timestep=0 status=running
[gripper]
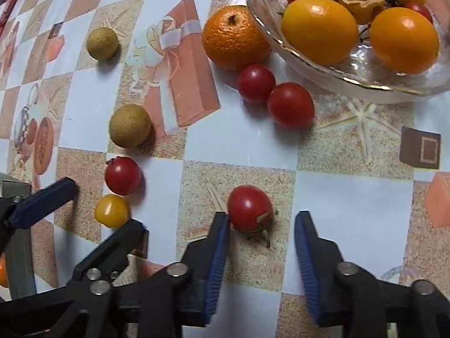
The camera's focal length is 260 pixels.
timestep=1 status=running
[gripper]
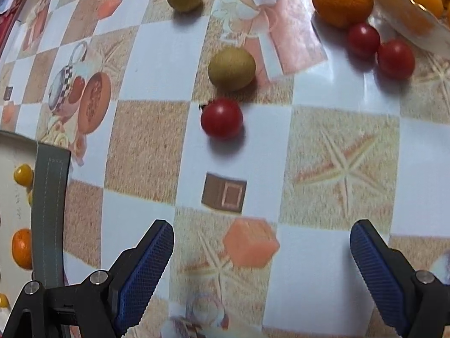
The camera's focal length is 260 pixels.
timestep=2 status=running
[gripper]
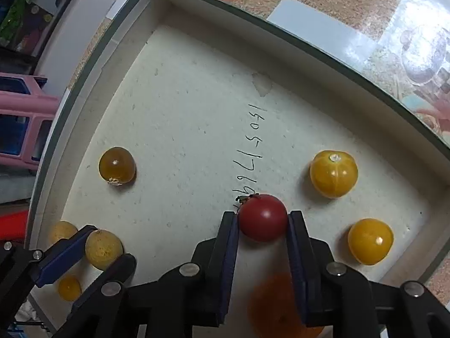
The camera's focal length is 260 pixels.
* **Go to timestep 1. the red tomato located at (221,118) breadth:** 1 inch.
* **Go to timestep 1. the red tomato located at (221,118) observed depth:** 5 inches.
